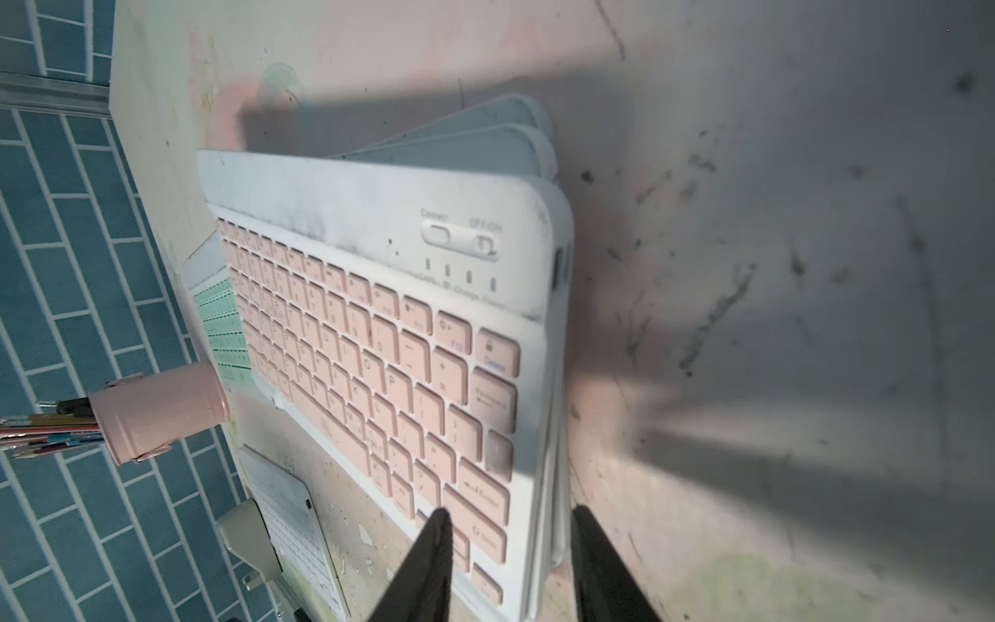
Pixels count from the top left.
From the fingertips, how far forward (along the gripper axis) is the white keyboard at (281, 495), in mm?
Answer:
208
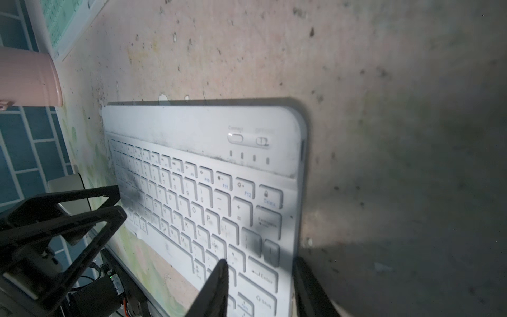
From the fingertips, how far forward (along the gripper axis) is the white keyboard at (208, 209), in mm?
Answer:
34
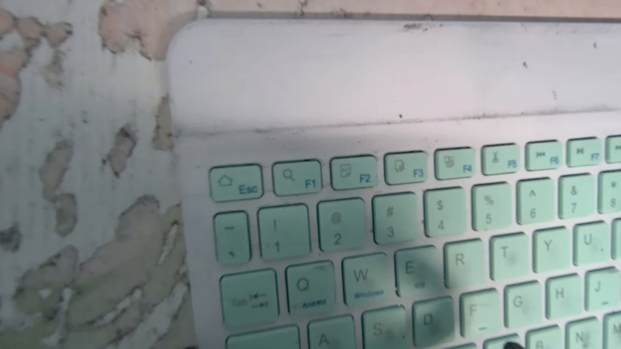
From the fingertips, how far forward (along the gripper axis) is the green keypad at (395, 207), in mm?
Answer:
18
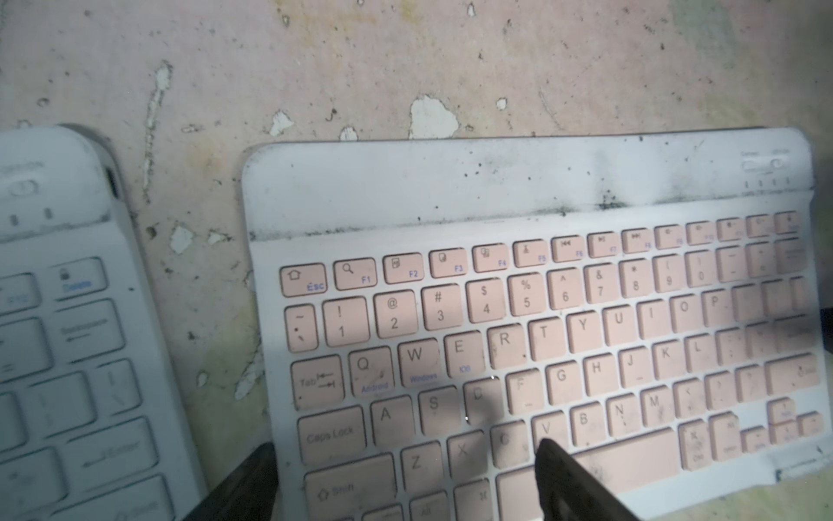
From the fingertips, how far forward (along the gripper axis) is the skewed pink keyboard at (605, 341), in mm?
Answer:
32
